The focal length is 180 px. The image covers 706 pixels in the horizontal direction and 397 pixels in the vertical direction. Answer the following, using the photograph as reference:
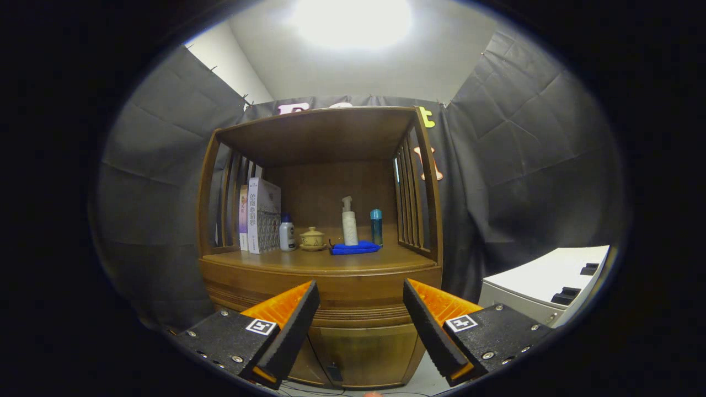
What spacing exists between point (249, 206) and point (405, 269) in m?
0.448

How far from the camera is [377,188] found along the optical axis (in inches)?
26.63

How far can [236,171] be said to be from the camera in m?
0.481

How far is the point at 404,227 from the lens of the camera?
0.542 m

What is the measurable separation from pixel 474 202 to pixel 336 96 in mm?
1456

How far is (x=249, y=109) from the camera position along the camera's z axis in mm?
1150

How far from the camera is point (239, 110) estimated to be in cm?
110.1

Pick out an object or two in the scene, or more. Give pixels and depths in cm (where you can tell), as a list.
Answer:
- small dark handle [333, 372]
- white appliance [551, 284]
- folded blue cloth [354, 248]: 49.1 cm
- white pump bottle [349, 223]: 58.2 cm
- small yellow lidded cup [311, 240]: 53.4 cm
- blue-capped bottle [376, 226]: 56.6 cm

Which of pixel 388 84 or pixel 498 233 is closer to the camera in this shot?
pixel 498 233

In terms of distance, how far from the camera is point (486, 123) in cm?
80.3

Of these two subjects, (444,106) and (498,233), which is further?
(444,106)

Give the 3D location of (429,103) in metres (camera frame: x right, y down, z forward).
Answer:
(0.643, -1.044, 1.279)

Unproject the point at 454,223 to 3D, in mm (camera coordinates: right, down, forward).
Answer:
(653, 140, 1102)

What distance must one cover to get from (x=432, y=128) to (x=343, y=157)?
0.997 m

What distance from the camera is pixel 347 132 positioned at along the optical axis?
0.463m

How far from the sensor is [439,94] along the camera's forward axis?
1.903 m

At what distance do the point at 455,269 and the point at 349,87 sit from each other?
2675 mm

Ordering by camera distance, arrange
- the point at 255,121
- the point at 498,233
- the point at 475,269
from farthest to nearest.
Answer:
the point at 475,269
the point at 498,233
the point at 255,121
